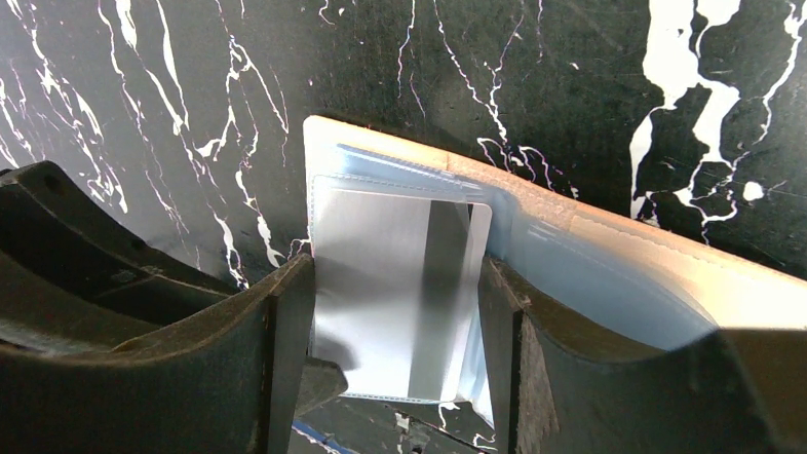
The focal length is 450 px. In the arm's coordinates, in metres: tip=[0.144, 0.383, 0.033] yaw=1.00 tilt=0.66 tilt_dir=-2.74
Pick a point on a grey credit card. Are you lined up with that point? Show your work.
Grey credit card: pixel (398, 243)
Going straight down, the gripper lands at: (396, 264)
Offset right in the picture ≈ 0.004 m
Offset up in the picture ≈ 0.011 m
Picture right, in the arm's axes = (cos(yaw), sin(yaw)) = (cos(1.00), sin(1.00)) = (0.540, 0.841)
Picture up, in the arm's axes = (-sin(yaw), cos(yaw)) = (-0.841, 0.540)
Move = offset right × picture right + offset up × picture up = 0.004 × (0.540, 0.841) + 0.011 × (-0.841, 0.540) = (-0.007, 0.009) m
Goal = tip + move = (0.144, 0.383) + (-0.007, 0.009) = (0.137, 0.392) m
Length of the move = √((-0.007)² + 0.009²) = 0.011 m
Lined up (within 0.02 m)? 0.011 < 0.02, so yes
